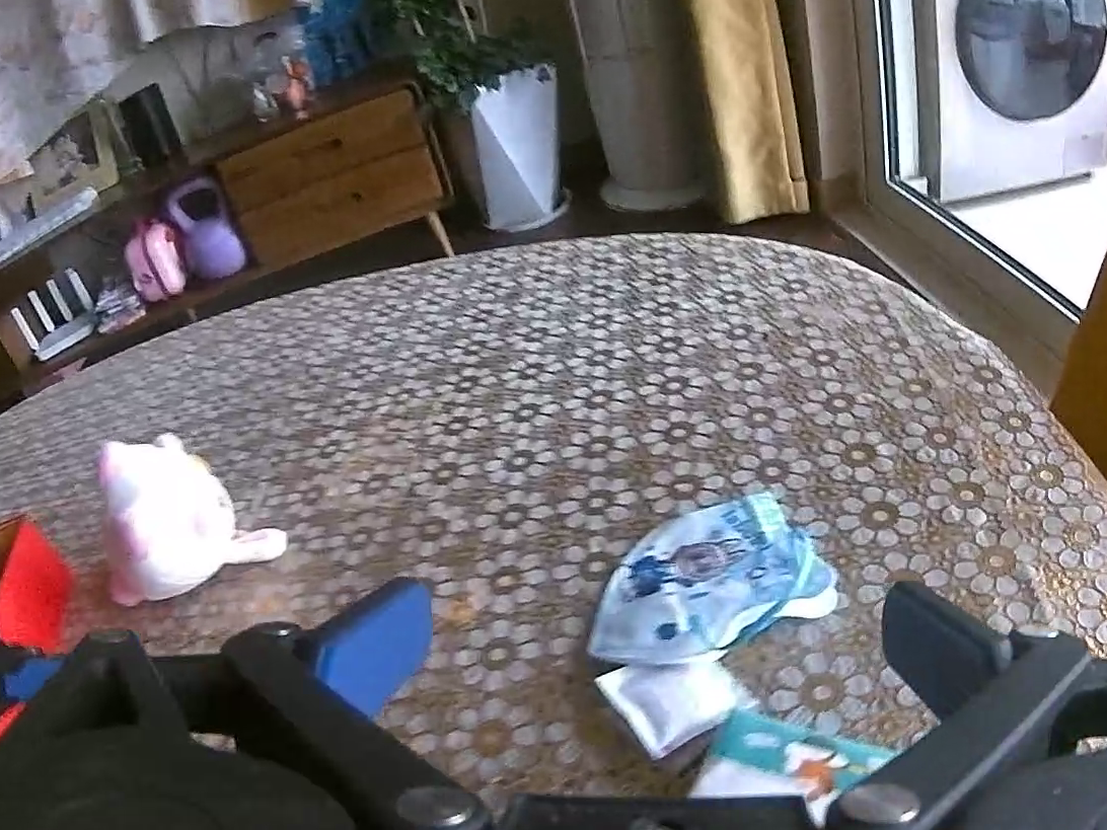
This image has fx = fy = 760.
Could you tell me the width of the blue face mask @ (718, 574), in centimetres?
10.8 cm
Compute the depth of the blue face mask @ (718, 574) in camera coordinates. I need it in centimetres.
34.8 cm
